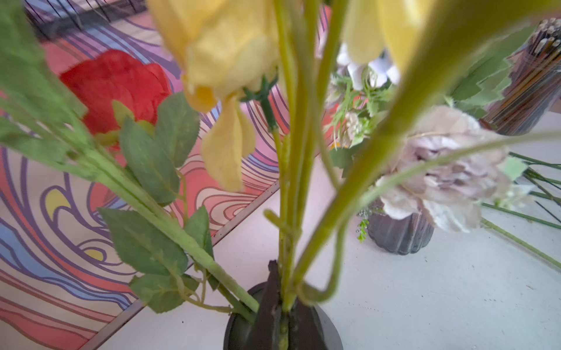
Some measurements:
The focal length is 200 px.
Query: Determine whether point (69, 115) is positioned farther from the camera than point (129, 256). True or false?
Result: False.
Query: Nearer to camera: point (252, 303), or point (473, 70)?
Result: point (252, 303)
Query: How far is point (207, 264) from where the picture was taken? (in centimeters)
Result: 12.8
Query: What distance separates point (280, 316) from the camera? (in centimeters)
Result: 7.5
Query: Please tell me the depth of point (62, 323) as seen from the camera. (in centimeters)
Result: 33.0
